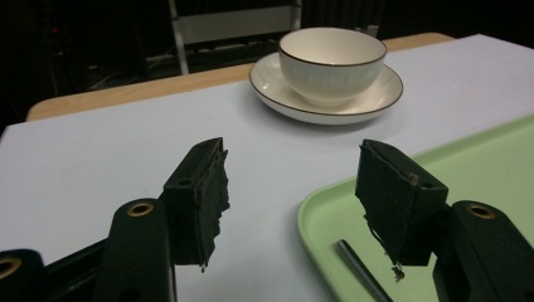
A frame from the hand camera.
Prompt: Jaw opening for the white bowl located at (330, 57)? [meters] Answer in JSON.
Response: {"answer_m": 0.101}

Prompt: Depth estimate for the white saucer located at (273, 84), please. [meters] Answer in JSON.
Response: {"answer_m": 0.351}

Prompt: How far from the camera would you say the white bowl located at (330, 57) is? [meters] Answer in JSON.
Response: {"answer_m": 0.336}

